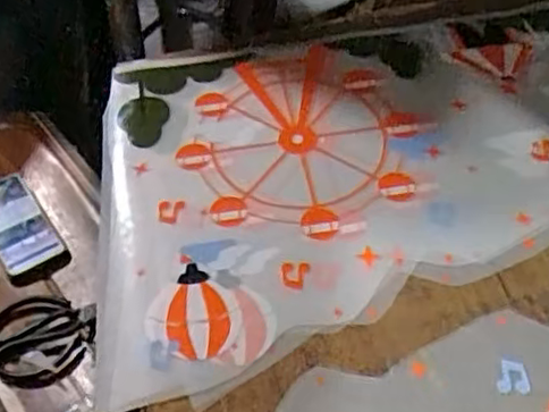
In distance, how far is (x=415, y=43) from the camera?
76.7cm

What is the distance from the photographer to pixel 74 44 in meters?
1.336

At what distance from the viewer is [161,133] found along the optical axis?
70.0 cm

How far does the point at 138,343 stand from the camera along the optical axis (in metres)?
0.560

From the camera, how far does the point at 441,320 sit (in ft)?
1.878

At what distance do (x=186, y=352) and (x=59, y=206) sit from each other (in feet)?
1.387

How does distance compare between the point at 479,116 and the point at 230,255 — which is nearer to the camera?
the point at 230,255

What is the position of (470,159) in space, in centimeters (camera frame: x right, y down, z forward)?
(18.1, -4.3, 67.0)

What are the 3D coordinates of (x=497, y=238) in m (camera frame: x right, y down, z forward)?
(0.190, 0.028, 0.619)

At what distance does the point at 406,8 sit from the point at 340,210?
293mm

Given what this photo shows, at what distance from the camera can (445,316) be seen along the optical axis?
575 mm

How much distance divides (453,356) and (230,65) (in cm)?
38.1

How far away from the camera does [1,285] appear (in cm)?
83.0

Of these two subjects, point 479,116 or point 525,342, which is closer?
point 525,342

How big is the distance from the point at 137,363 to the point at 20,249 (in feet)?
1.234

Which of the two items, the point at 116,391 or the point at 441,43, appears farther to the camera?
the point at 441,43

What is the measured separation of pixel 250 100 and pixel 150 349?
0.288 meters

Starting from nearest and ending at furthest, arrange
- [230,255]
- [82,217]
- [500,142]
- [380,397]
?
1. [380,397]
2. [230,255]
3. [500,142]
4. [82,217]

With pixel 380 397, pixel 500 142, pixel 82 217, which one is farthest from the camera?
pixel 82 217

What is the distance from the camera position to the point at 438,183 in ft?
2.153

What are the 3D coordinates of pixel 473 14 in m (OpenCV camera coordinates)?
(0.221, -0.213, 0.801)

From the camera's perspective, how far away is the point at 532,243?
2.020 feet

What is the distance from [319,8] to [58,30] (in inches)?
23.90
